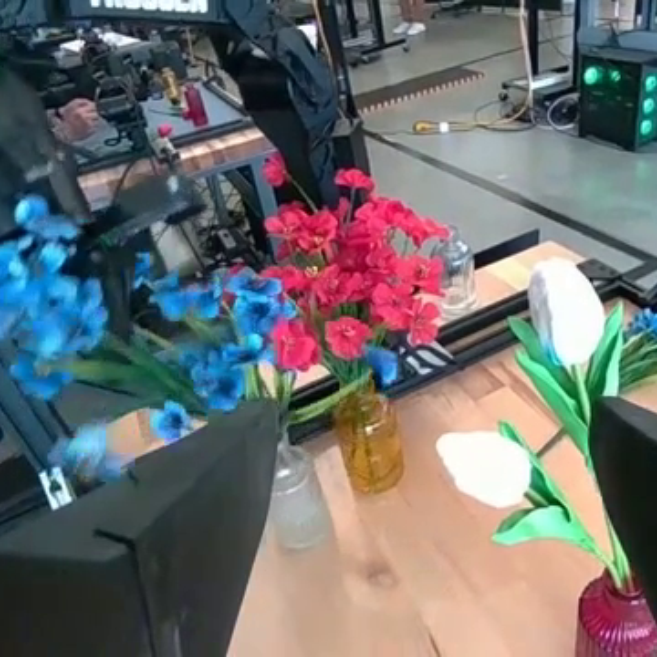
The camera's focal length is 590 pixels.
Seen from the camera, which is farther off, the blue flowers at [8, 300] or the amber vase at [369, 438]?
The amber vase.
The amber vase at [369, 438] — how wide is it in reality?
Roughly 6.1 centimeters.
